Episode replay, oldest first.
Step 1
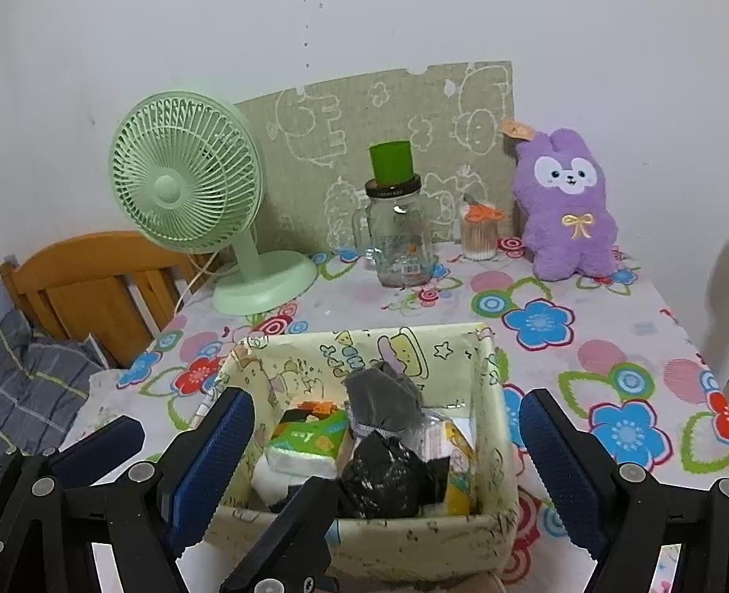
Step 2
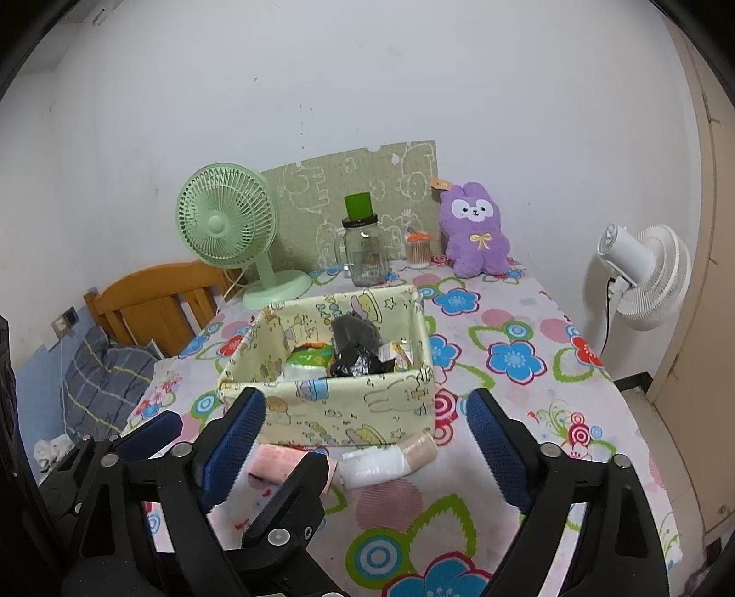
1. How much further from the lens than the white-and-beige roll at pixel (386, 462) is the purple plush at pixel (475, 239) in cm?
28.5 centimeters.
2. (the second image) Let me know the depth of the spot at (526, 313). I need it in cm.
The spot at (526, 313) sits about 40.2 centimeters away.
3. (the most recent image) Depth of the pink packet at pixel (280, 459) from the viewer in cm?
25.2 centimeters, roughly.
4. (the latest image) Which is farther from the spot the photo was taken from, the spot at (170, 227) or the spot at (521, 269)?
Probably the spot at (170, 227).
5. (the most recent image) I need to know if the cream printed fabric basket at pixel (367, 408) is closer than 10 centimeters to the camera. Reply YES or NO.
NO
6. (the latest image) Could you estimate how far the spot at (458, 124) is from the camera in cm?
Roughly 50.9 centimeters.
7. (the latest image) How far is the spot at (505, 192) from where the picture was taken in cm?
Looks like 57.6 centimeters.
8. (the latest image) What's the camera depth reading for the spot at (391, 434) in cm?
Approximately 24.4 centimeters.
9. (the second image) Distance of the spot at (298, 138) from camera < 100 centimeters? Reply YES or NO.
YES
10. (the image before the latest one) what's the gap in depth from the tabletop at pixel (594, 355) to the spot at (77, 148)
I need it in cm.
by 29.3 centimeters
